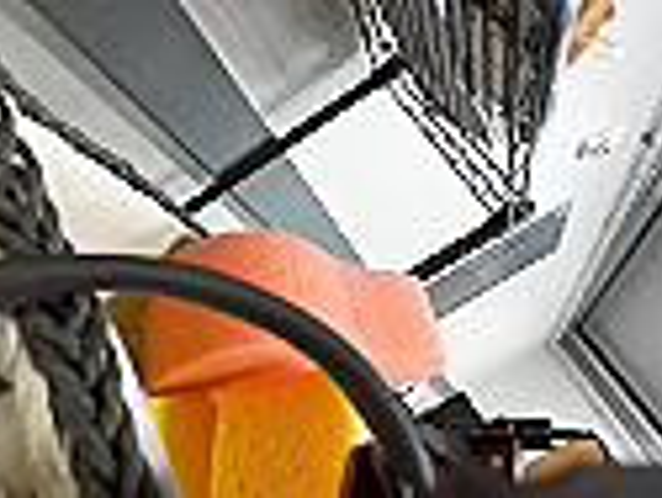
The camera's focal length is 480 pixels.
is point (421, 209) more distant from the lens than point (564, 405)
Yes or no?
No

What depth does the camera see point (606, 405) at, in m?
About 3.85 metres from the camera.

What's the 3D distance point (564, 119) to point (288, 45), in m?
It comes to 0.92 metres.

Who's closer to the camera, point (579, 347) or point (288, 45)?
It's point (288, 45).

distance camera point (166, 156)
I need it in m.
Roughly 0.78 metres from the viewpoint.

If I drew a straight line from point (564, 405) to point (579, 347), how long would it be, in m?
approx 0.50 metres

In this image, is point (564, 119) over 2.1 metres away from the camera? Yes or no?
No

